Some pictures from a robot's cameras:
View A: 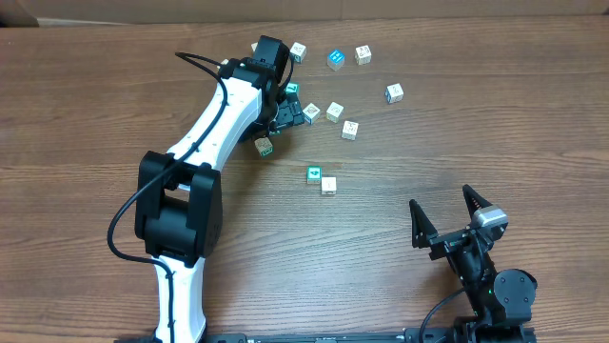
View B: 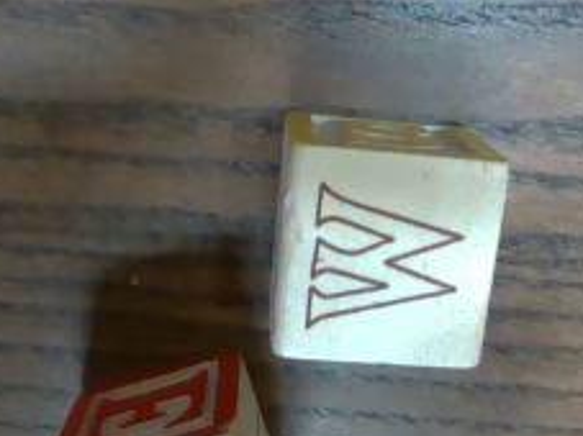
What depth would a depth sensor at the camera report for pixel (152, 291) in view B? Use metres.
0.145

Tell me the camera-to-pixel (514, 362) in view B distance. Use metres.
0.151

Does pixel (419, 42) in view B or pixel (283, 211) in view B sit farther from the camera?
pixel (419, 42) in view B

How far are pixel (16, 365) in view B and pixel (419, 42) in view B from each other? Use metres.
0.088

